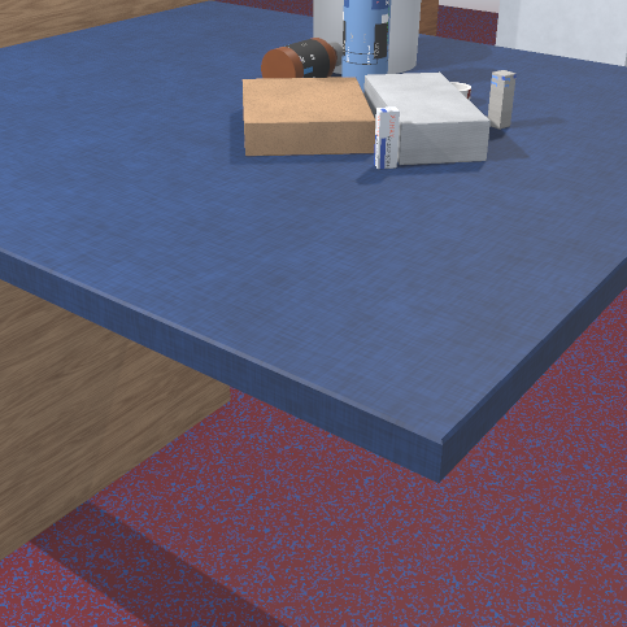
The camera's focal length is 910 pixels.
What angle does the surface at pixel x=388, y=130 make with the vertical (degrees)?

0 degrees

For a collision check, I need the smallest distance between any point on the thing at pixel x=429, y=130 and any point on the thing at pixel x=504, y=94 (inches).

1.4 inches

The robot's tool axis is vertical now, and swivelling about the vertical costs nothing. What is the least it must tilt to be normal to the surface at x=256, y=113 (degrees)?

0 degrees

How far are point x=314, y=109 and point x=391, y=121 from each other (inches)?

4.0 inches

